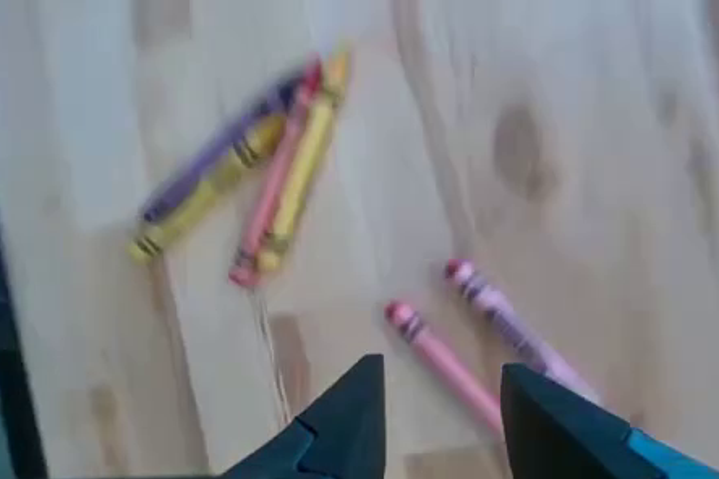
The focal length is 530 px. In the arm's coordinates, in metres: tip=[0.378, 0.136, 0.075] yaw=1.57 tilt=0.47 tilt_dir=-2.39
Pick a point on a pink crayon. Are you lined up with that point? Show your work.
Pink crayon: at (438, 355)
Spot straight below the gripper: (511, 341)
Gap right in the picture ≈ -0.026 m
Gap up in the picture ≈ -0.005 m
Picture right, in the arm's axes = (cos(yaw), sin(yaw)) = (cos(1.57), sin(1.57)) = (0.001, 1.000)
Picture up, in the arm's axes = (-sin(yaw), cos(yaw)) = (-1.000, 0.001)
Move = gap right × picture right + gap up × picture up = -0.026 × (0.001, 1.000) + (-0.005) × (-1.000, 0.001) = (0.005, -0.026) m
Goal = tip + move = (0.378, 0.136) + (0.005, -0.026) = (0.383, 0.110) m
Distance to move = √(0.005² + (-0.026)²) = 0.026 m
Lined up (within 0.02 m)? 0.026 ≥ 0.02, so no
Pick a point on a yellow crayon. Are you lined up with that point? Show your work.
Yellow crayon: at (311, 146)
Spot straight below the gripper: (511, 341)
Gap right in the picture ≈ -0.075 m
Gap up in the picture ≈ 0.073 m
Picture right, in the arm's axes = (cos(yaw), sin(yaw)) = (cos(1.57), sin(1.57)) = (0.001, 1.000)
Picture up, in the arm's axes = (-sin(yaw), cos(yaw)) = (-1.000, 0.001)
Move = gap right × picture right + gap up × picture up = -0.075 × (0.001, 1.000) + 0.073 × (-1.000, 0.001) = (-0.073, -0.075) m
Goal = tip + move = (0.378, 0.136) + (-0.073, -0.075) = (0.305, 0.061) m
Distance to move = √((-0.073)² + (-0.075)²) = 0.105 m
Lined up (within 0.02 m)? 0.105 ≥ 0.02, so no
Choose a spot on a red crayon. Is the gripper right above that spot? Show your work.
Red crayon: at (243, 275)
Spot straight below the gripper: (511, 341)
Gap right in the picture ≈ -0.107 m
Gap up in the picture ≈ 0.024 m
Picture right, in the arm's axes = (cos(yaw), sin(yaw)) = (cos(1.57), sin(1.57)) = (0.001, 1.000)
Picture up, in the arm's axes = (-sin(yaw), cos(yaw)) = (-1.000, 0.001)
Move = gap right × picture right + gap up × picture up = -0.107 × (0.001, 1.000) + 0.024 × (-1.000, 0.001) = (-0.024, -0.107) m
Goal = tip + move = (0.378, 0.136) + (-0.024, -0.107) = (0.354, 0.029) m
Distance to move = √((-0.024)² + (-0.107)²) = 0.110 m
Lined up (within 0.02 m)? 0.110 ≥ 0.02, so no
